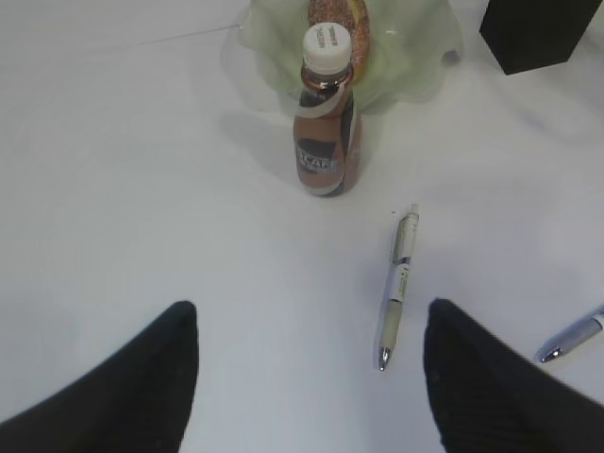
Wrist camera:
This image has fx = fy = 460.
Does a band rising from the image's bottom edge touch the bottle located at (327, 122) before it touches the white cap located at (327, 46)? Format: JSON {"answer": "yes"}
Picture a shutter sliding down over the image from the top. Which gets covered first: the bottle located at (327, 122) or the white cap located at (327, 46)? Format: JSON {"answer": "the white cap"}
